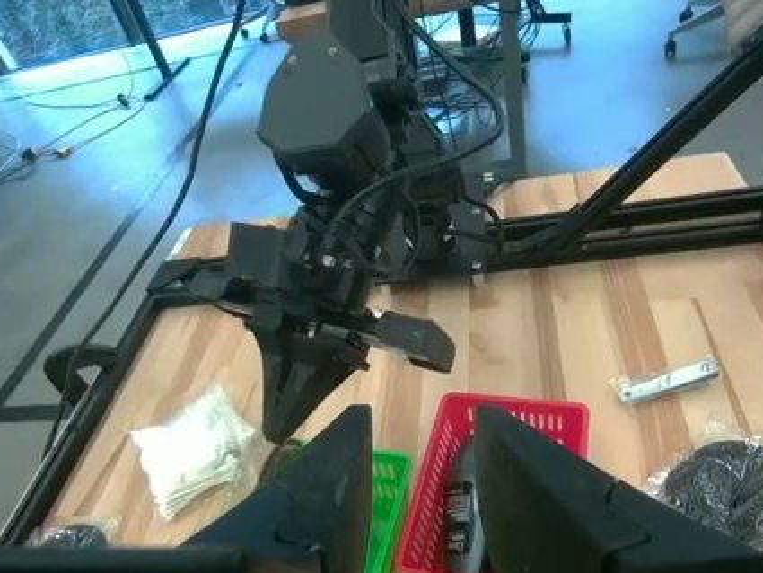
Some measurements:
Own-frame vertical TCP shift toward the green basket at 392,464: down
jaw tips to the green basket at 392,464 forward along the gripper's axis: 28.8 cm
